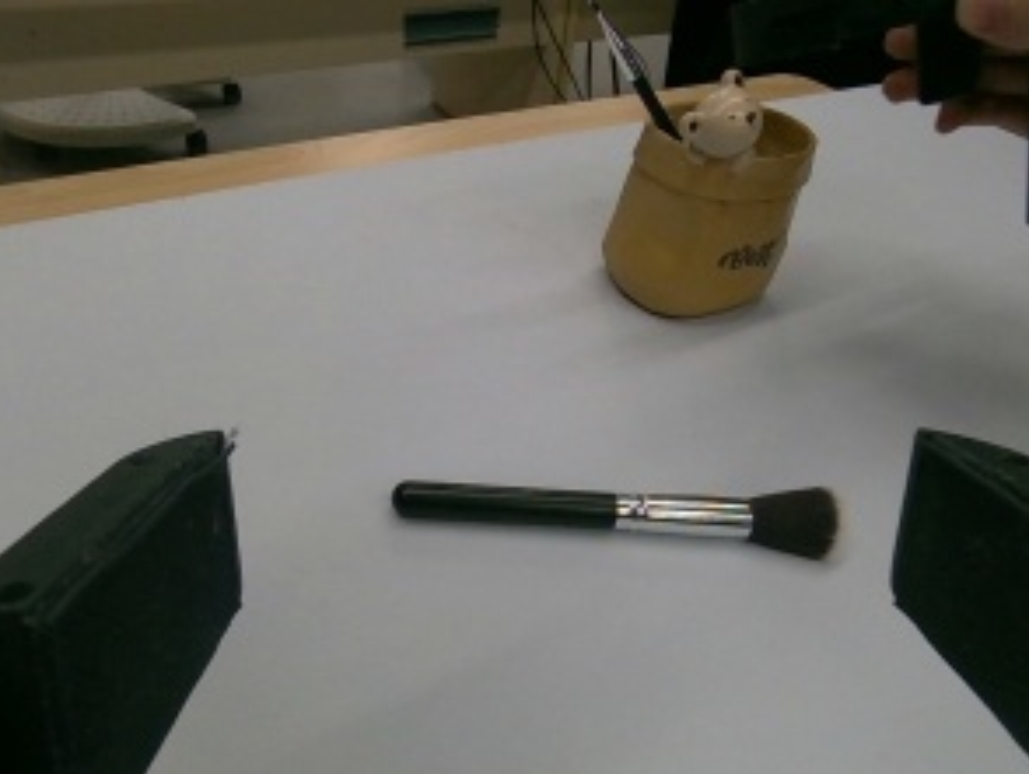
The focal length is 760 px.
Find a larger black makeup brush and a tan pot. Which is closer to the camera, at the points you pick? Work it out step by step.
Larger black makeup brush: at (621, 513), depth ≈ 25.2 cm
Tan pot: at (705, 218), depth ≈ 32.2 cm
Depths: 25.2 < 32.2
Closer to the camera: larger black makeup brush
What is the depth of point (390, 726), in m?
0.20
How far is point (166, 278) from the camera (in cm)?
35.2
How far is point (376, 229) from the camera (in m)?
0.40
